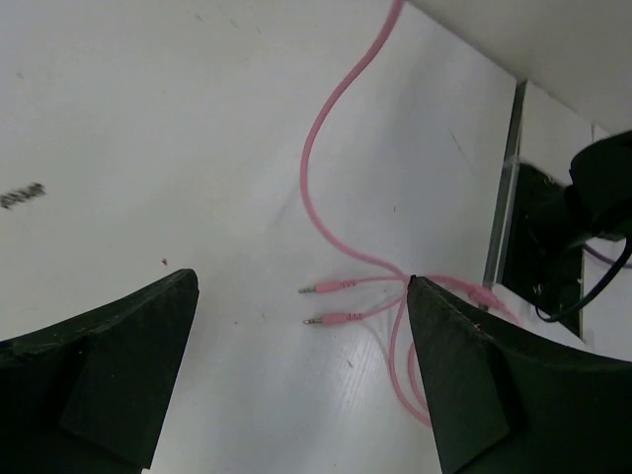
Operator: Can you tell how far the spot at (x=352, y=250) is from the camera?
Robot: 36.1cm
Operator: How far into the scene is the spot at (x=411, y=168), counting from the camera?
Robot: 43.7cm
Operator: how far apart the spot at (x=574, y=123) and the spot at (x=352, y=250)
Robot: 48.9cm
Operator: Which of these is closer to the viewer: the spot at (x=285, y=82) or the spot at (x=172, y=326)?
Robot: The spot at (x=172, y=326)
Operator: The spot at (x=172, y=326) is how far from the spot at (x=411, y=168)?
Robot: 36.4cm
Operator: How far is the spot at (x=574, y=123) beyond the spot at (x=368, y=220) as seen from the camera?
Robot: 22.4cm
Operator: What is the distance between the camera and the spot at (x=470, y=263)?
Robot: 41.1cm
